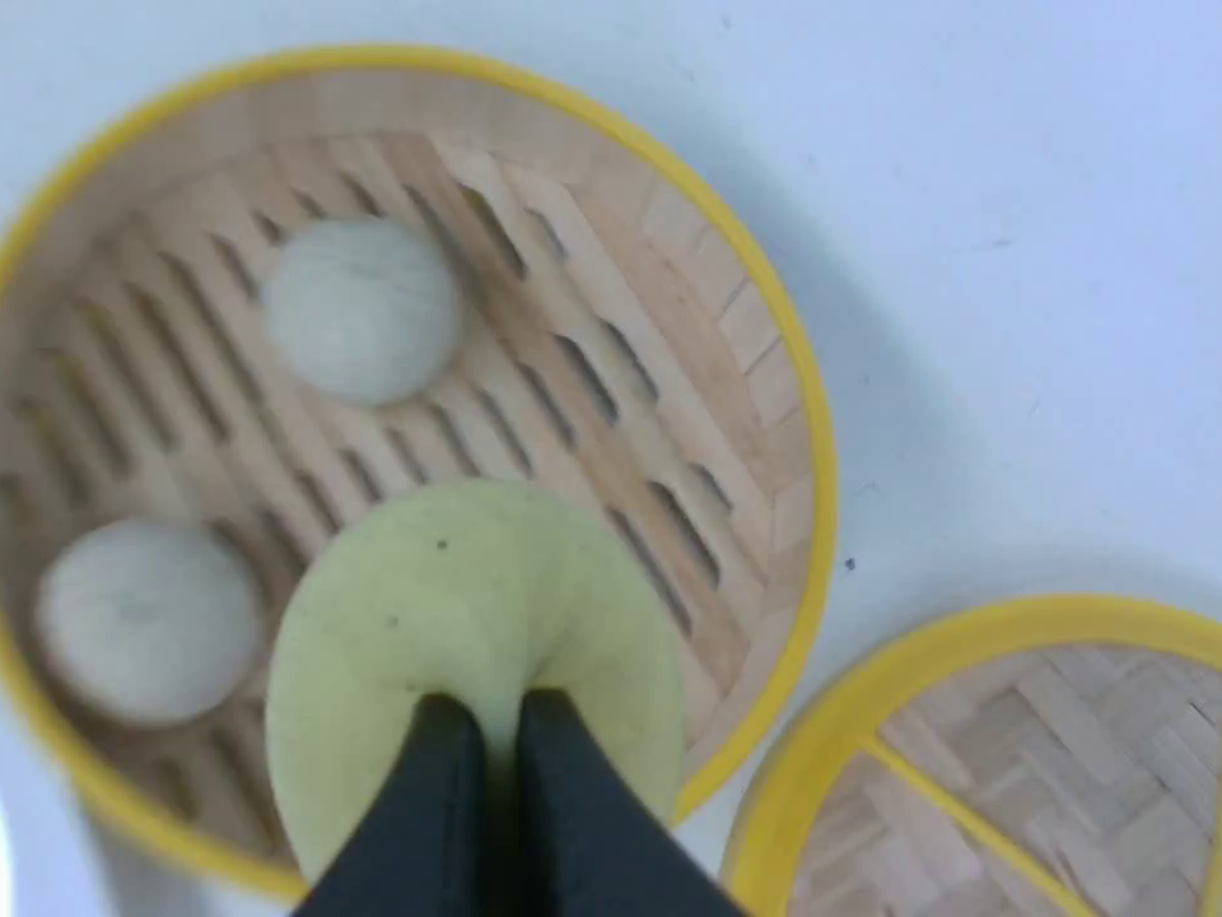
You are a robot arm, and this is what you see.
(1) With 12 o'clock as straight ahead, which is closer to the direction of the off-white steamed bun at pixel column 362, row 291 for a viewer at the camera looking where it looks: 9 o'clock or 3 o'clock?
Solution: 9 o'clock
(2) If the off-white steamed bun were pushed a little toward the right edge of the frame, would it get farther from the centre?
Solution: No
